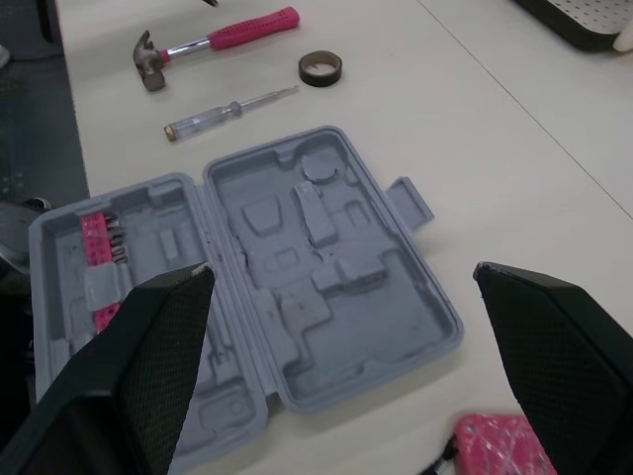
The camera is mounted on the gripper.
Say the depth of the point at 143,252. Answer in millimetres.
That's 283 mm.
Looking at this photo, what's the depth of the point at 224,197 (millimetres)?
Around 306 mm.
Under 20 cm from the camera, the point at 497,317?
Yep
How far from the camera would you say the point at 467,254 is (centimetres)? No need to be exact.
The depth is 29 cm.
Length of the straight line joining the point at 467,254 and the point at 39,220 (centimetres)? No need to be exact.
I get 31 cm.
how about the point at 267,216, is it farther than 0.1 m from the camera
Yep
